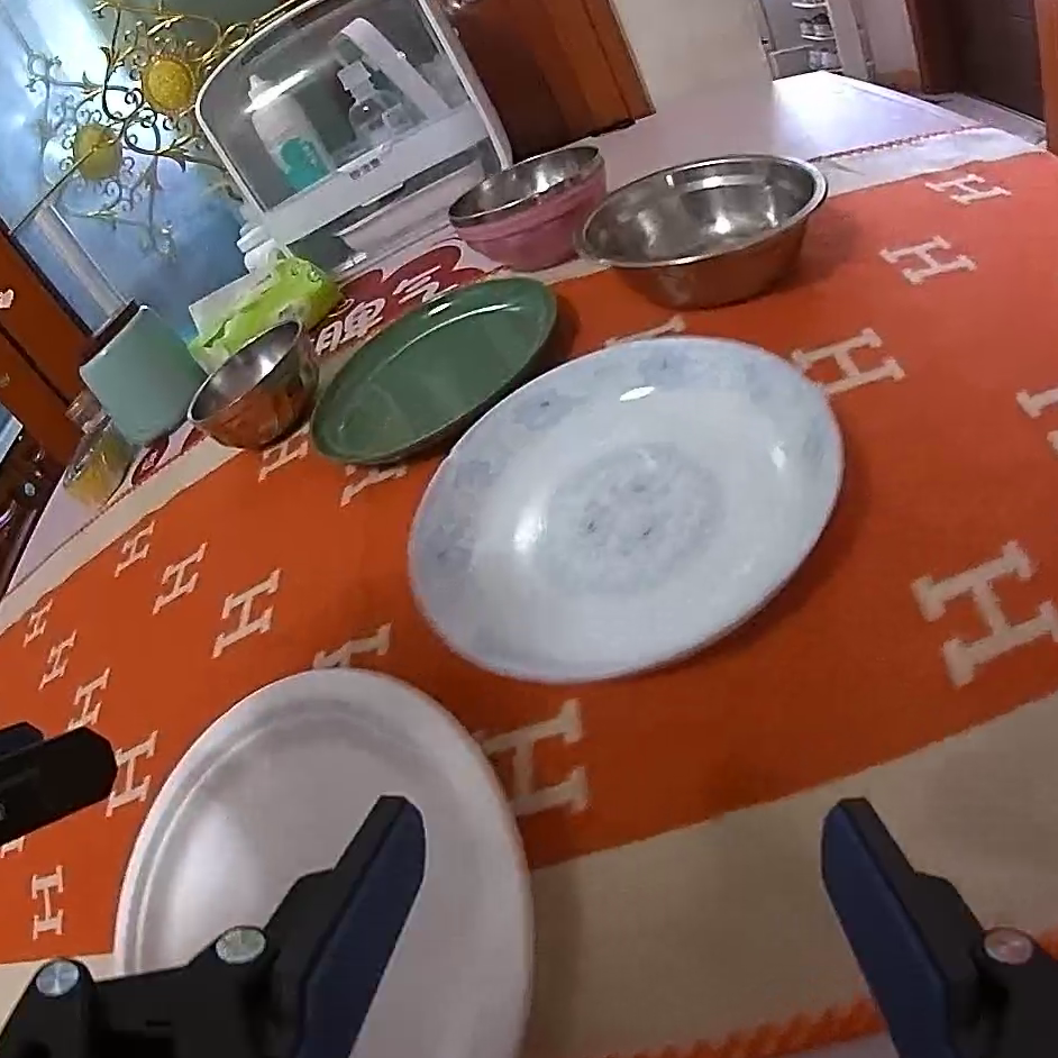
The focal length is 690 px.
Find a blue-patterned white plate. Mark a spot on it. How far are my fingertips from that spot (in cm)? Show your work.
Where the fingertips would meet: at (628, 814), depth ≈ 12.9 cm
Blue-patterned white plate: at (648, 493), depth ≈ 28.5 cm
Forward = object depth − fingertip depth = 28.5 − 12.9 = 15.6 cm
Right of the fingertips ≈ 1.0 cm
Down from the fingertips ≈ -9.2 cm
Straight-line distance = √(forward² + right² + down²) = √(15.6² + 1.0² + (-9.2)²) = 18.1 cm
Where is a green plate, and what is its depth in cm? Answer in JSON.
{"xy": [461, 350], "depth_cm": 41.0}
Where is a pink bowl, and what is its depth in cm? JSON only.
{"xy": [536, 239], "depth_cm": 41.8}
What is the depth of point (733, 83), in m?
0.629
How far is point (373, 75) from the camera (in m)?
0.470
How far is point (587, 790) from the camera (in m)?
0.229
